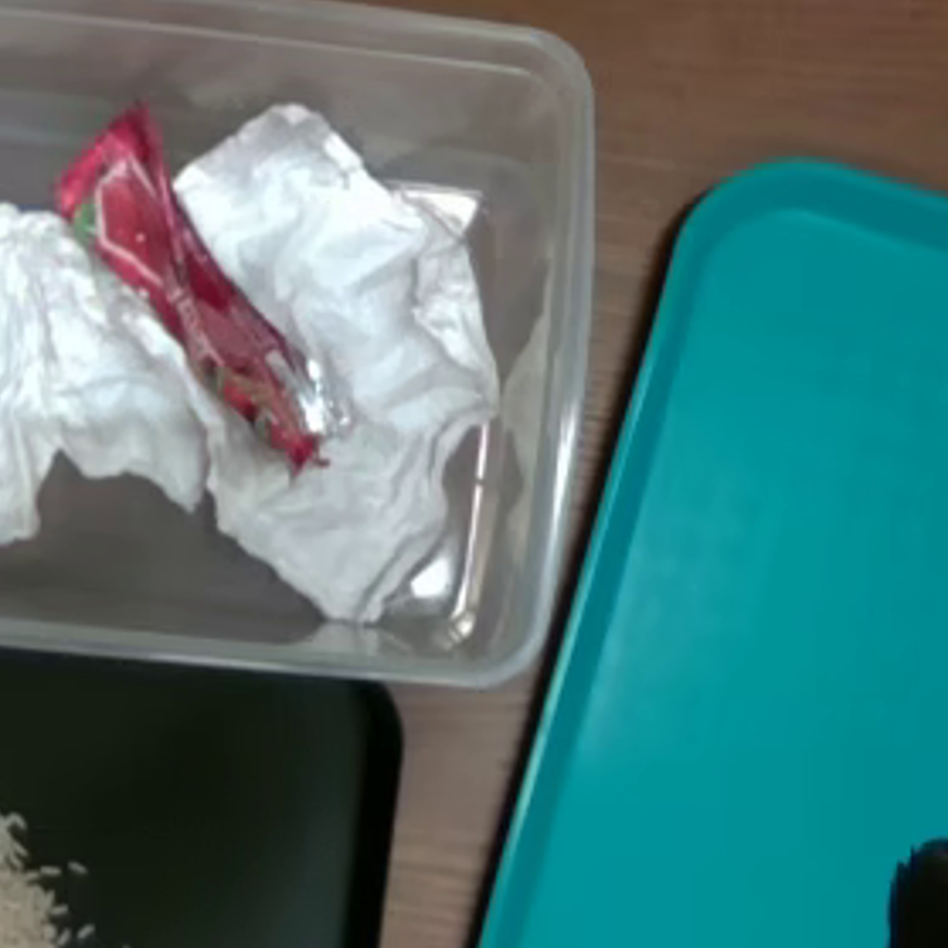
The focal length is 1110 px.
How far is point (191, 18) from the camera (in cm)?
31.7
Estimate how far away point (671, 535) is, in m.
0.404
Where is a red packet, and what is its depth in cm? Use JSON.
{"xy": [113, 188], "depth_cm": 36.7}
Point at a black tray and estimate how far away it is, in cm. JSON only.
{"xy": [198, 779], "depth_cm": 39.2}
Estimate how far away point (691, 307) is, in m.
0.411
